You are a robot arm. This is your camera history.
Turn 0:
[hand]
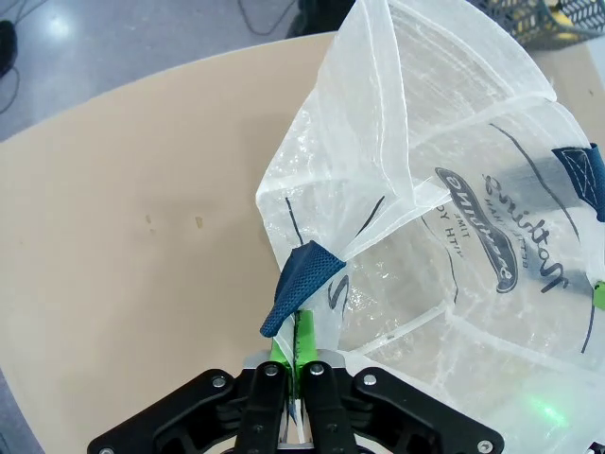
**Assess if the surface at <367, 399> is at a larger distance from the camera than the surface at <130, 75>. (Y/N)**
N

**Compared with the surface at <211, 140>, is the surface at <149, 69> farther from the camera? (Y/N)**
Y

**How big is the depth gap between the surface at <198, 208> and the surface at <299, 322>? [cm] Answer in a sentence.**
Measured from the camera, the surface at <198, 208> sits behind the surface at <299, 322> by 22.9cm.

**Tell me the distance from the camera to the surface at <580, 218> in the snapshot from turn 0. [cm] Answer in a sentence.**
The depth of the surface at <580, 218> in the snapshot from turn 0 is 17.6cm.

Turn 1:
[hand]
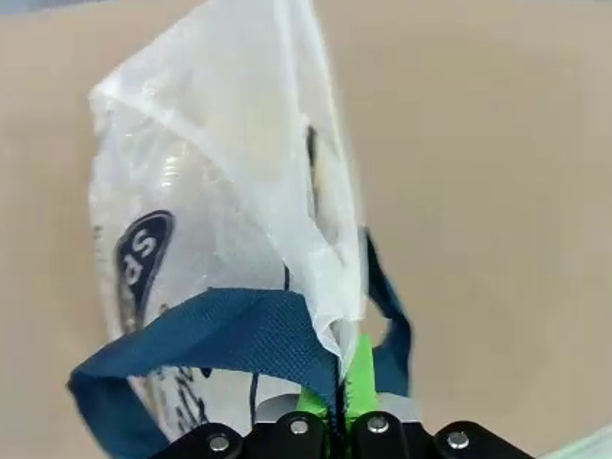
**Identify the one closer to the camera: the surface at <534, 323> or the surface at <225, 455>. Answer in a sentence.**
Comparing the surface at <534, 323> and the surface at <225, 455>, the smaller distance from the camera belongs to the surface at <225, 455>.

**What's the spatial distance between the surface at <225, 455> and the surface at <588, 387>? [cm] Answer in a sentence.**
The 3D distance between the surface at <225, 455> and the surface at <588, 387> comes to 68.3cm.

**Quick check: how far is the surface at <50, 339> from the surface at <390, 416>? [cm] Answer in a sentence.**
Measured point to point, the surface at <50, 339> and the surface at <390, 416> are 45.9cm apart.

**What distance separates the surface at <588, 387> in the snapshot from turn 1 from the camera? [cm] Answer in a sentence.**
Along the camera's viewing axis, the surface at <588, 387> in the snapshot from turn 1 is 62.3cm out.

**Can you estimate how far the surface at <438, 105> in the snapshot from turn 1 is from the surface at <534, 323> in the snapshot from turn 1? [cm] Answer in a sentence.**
The surface at <534, 323> in the snapshot from turn 1 and the surface at <438, 105> in the snapshot from turn 1 are 28.8cm apart.

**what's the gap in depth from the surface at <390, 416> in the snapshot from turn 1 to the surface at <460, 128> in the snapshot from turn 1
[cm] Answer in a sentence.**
With the surface at <390, 416> in the snapshot from turn 1 set to zero depth, the surface at <460, 128> in the snapshot from turn 1 sits at 44.5cm.

